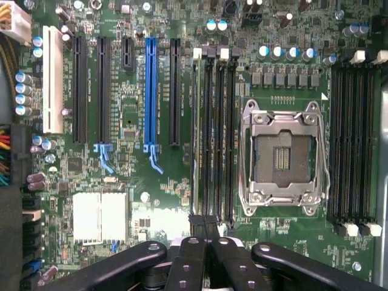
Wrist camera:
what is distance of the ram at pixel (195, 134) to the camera 21.1 cm.
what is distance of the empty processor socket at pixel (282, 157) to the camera 21.3 cm.
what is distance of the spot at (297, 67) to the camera 21.3 cm.
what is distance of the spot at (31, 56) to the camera 20.5 cm.
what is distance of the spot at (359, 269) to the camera 22.2 cm.
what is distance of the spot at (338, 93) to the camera 21.3 cm.
